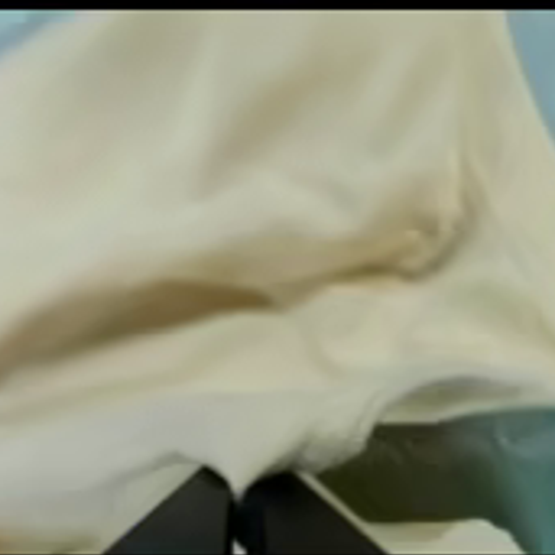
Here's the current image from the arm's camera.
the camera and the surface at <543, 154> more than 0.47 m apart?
No
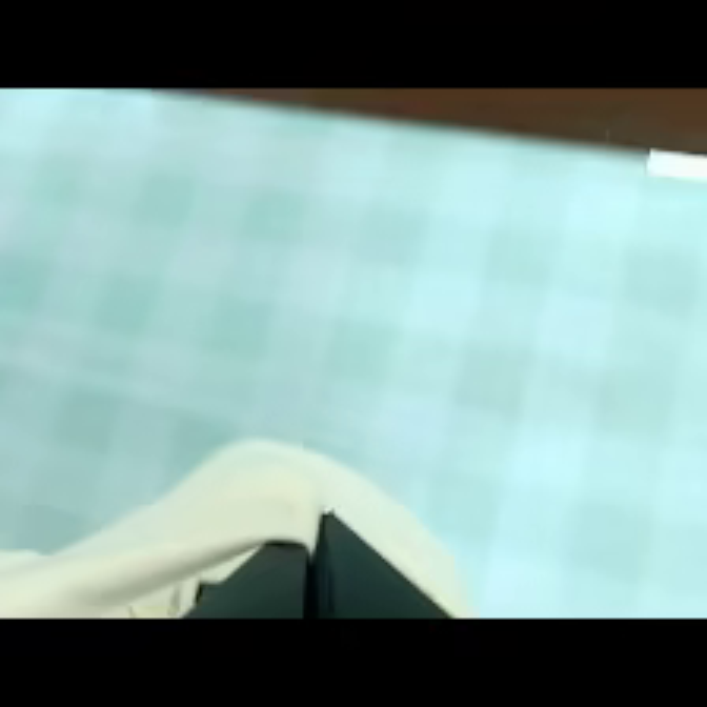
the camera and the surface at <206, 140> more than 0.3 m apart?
Yes
